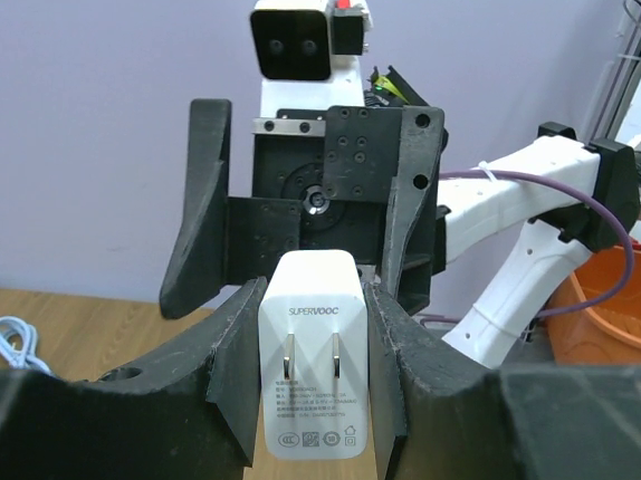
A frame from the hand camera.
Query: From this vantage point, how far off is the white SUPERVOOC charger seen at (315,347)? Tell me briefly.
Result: 4.9 in or so.
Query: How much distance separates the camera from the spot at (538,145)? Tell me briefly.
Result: 16.6 in from the camera.
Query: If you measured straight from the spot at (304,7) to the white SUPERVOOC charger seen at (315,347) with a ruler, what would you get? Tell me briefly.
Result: About 7.0 in apart.
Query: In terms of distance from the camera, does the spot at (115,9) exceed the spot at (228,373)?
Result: yes
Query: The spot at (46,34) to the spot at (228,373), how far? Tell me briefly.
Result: Approximately 29.1 in.
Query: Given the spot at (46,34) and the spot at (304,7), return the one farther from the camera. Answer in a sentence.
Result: The spot at (46,34) is further.
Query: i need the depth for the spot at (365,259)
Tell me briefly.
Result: About 9.9 in from the camera.
